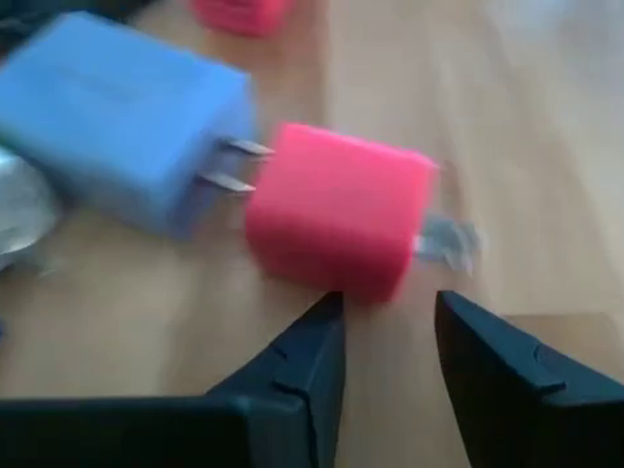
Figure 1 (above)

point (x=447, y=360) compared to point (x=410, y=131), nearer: point (x=447, y=360)
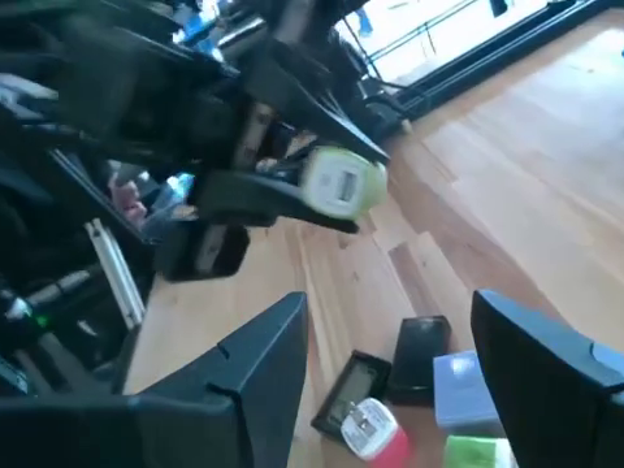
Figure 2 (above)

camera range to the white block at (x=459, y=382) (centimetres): 24.3
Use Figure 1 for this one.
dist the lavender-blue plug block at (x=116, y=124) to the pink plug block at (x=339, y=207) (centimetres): 6.3
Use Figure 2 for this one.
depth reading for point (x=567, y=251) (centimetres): 29.6
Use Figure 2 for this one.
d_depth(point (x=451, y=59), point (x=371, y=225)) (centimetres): 15.9
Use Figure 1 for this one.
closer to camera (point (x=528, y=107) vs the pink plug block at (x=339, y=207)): pink plug block at (x=339, y=207)
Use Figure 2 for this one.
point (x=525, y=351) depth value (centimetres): 7.5
